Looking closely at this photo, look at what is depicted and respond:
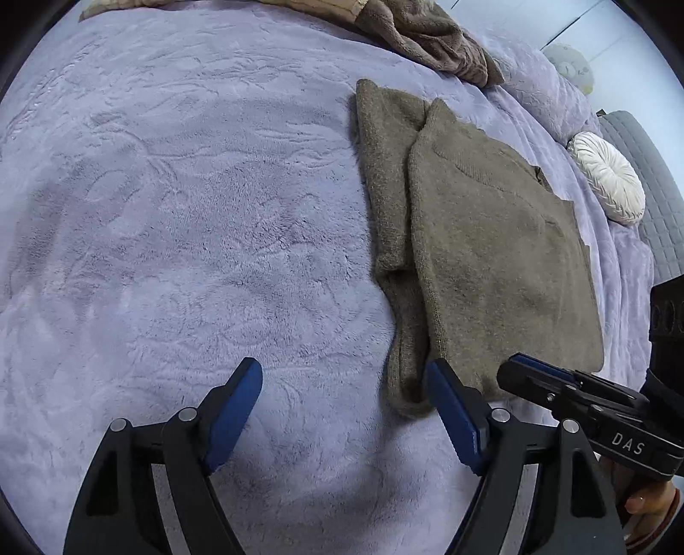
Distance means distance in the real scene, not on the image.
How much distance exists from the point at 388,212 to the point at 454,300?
0.232 feet

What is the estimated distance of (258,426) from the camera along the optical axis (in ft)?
0.353

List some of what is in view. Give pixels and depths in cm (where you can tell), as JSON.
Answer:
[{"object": "taupe knit sweater", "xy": [491, 255], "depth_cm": 18.6}, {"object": "round white cushion", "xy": [606, 177]}, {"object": "lilac blanket", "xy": [170, 213], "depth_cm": 11.4}]

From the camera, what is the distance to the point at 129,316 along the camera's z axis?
0.097 metres

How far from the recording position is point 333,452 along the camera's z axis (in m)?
0.117

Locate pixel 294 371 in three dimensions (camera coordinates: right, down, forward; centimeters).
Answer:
(-2.3, 3.8, 12.2)

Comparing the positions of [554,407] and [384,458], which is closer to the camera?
[554,407]

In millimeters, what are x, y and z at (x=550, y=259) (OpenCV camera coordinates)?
(224, -35, 221)

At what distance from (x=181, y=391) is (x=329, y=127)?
189 mm

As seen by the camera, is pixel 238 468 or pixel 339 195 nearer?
pixel 238 468

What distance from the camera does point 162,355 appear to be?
0.099 meters

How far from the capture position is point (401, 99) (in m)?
0.197

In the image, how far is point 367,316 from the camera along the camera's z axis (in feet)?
0.476

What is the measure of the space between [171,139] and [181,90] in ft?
0.184

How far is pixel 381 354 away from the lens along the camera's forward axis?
14.2cm

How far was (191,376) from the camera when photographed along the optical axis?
0.102 metres

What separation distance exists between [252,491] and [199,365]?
0.067 metres

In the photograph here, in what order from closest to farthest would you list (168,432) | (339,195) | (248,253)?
(168,432), (248,253), (339,195)
